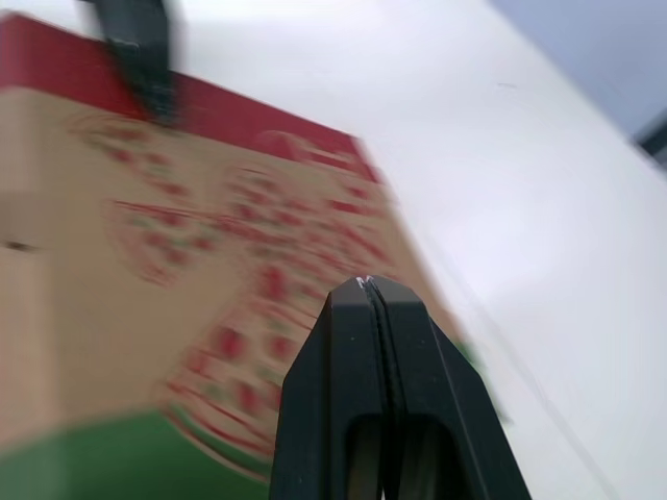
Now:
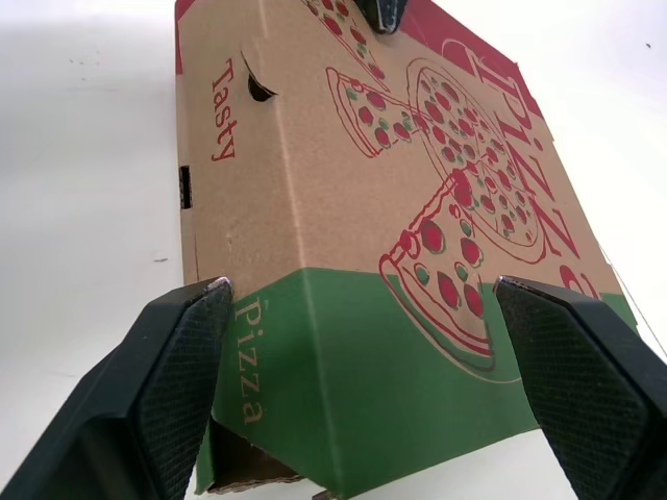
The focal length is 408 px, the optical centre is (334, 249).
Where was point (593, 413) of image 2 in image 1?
on the gripper
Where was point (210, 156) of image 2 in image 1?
out of view
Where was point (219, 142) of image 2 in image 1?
out of view
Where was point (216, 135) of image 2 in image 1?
out of view
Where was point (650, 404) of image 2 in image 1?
on the gripper
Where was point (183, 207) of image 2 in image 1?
out of view
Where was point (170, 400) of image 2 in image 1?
on the gripper
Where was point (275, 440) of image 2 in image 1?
out of view
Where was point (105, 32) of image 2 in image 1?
out of view
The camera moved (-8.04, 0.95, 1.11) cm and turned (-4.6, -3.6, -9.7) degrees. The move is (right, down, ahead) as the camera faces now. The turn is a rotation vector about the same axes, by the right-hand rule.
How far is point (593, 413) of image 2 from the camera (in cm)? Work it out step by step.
In image 1: it moves with the camera, so can't triangulate
Depth by eye ≈ 6.5 cm
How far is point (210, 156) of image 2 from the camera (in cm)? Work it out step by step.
In image 1: out of view, so can't triangulate
Depth by eye ≈ 12.1 cm
